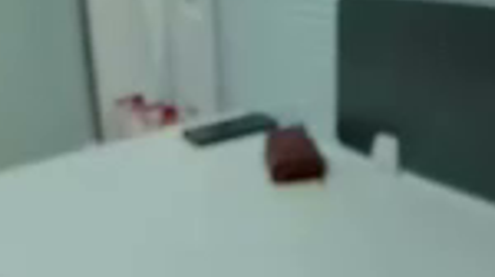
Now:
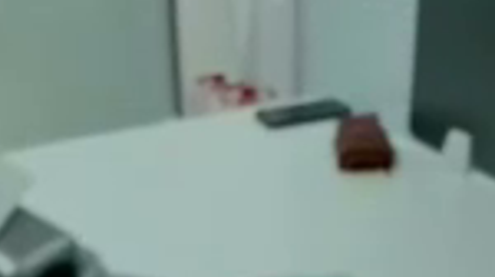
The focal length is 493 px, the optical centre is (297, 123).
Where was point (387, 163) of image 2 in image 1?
[319, 172]
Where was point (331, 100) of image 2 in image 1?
[257, 114]
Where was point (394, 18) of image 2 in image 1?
[312, 28]
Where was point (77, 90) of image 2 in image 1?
out of view
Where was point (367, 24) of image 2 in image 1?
[287, 37]
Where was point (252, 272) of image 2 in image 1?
out of view
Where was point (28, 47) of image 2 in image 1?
out of view
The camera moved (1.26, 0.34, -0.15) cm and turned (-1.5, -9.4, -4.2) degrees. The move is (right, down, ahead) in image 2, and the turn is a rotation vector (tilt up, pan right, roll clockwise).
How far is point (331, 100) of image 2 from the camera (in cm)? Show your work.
Same point in image 1: (257, 114)
Lens distortion: small
With the camera's turn undone = (257, 114) rotated by (1.5, 9.4, 4.2) degrees = (339, 101)
Disparity in x = 339 - 331 = 8 px, too small to triangulate
Estimated depth ≈ 94.1 cm
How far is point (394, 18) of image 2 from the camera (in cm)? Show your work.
Same point in image 1: (312, 28)
Lens distortion: small
With the camera's turn undone = (312, 28) rotated by (1.5, 9.4, 4.2) degrees = (402, 17)
Disparity in x = 402 - 394 = 8 px, too small to triangulate
Estimated depth ≈ 79.7 cm
